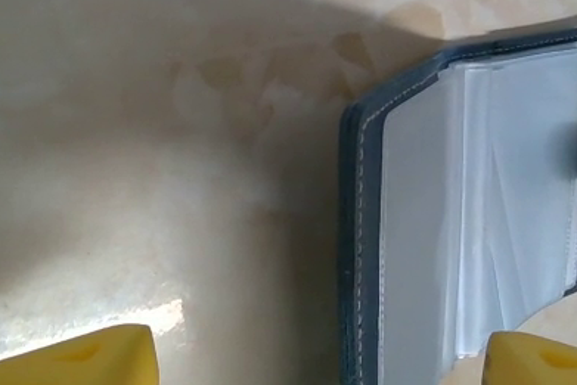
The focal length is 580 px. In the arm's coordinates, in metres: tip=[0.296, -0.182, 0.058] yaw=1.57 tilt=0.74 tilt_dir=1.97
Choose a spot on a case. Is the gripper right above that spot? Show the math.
Case: at (475, 155)
Where the gripper would land: (189, 270)
Gap right in the image ≈ 0.087 m
Gap up in the image ≈ 0.017 m
Image right, in the arm's axes = (cos(yaw), sin(yaw)) = (cos(1.57), sin(1.57)) = (0.001, 1.000)
Image up, in the arm's axes = (-sin(yaw), cos(yaw)) = (-1.000, 0.001)
Move = gap right × image right + gap up × image up = 0.087 × (0.001, 1.000) + 0.017 × (-1.000, 0.001) = (-0.017, 0.087) m
New position = tip + move = (0.296, -0.182) + (-0.017, 0.087) = (0.279, -0.095) m
Distance to move = √((-0.017)² + 0.087²) = 0.089 m
Lined up (within 0.02 m)? 0.089 ≥ 0.02, so no
